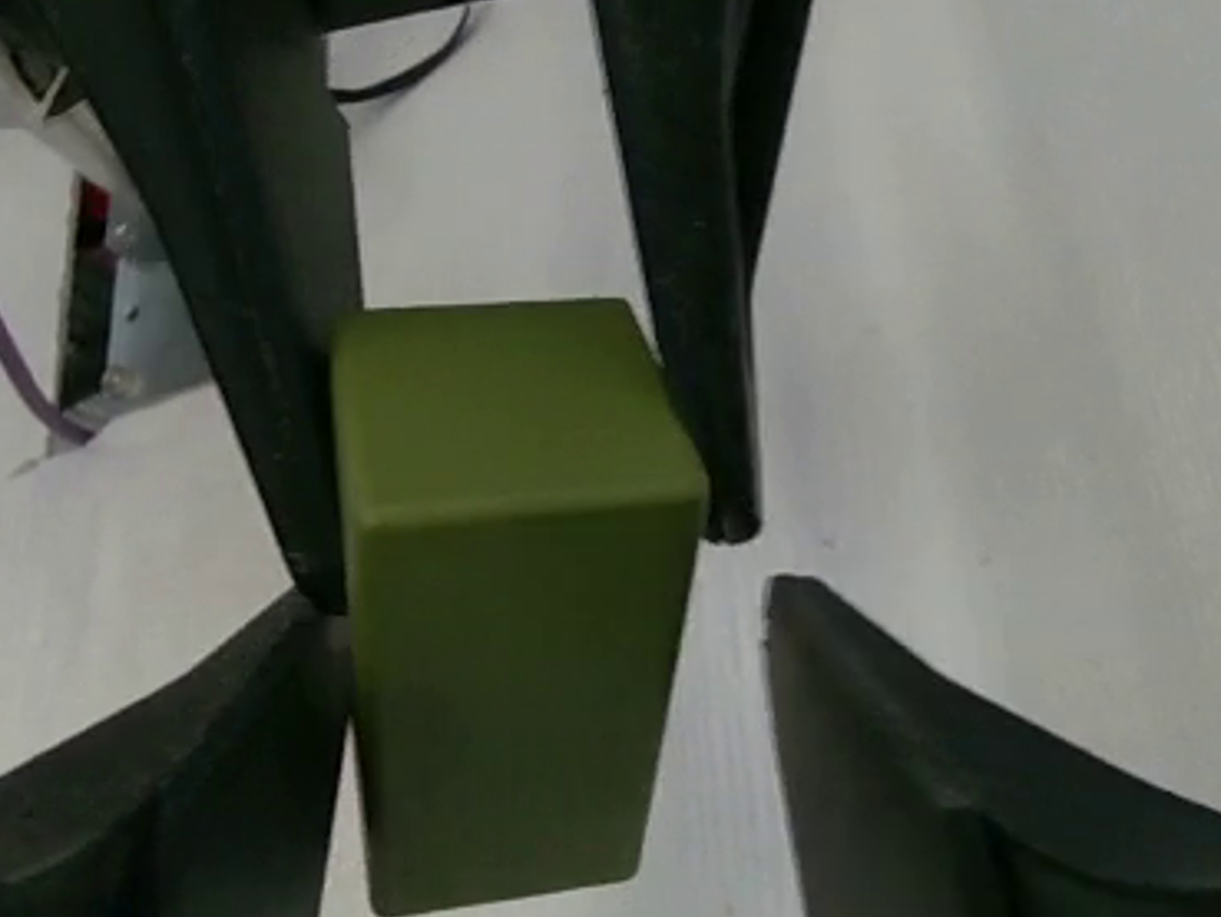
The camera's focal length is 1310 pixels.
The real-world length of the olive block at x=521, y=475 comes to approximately 65 millimeters.
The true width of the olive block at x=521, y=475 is 30 millimeters.
